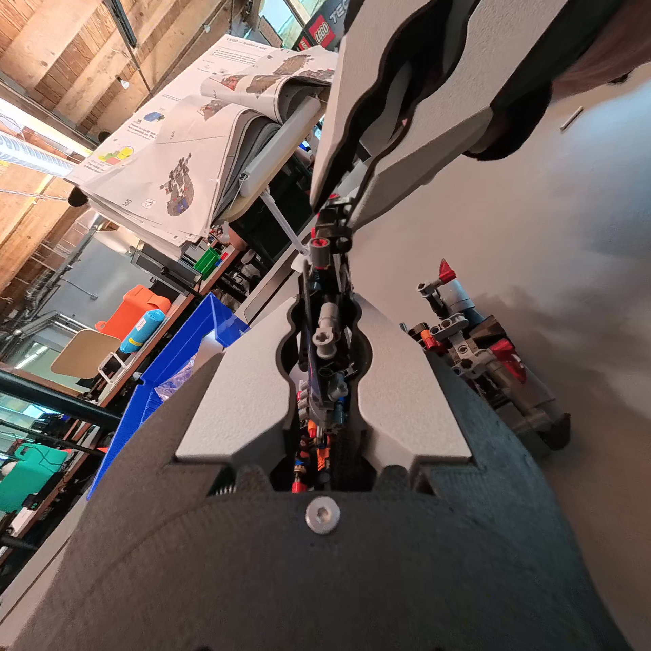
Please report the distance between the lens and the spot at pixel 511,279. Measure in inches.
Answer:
7.9 inches
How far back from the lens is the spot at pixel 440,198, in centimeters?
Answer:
33.1 centimeters
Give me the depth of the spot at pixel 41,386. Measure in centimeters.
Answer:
73.5 centimeters
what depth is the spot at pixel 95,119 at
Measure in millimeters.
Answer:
4828 millimeters
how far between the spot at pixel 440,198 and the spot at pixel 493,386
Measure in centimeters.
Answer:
27.4 centimeters
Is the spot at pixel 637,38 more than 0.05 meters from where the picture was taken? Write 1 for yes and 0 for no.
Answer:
1
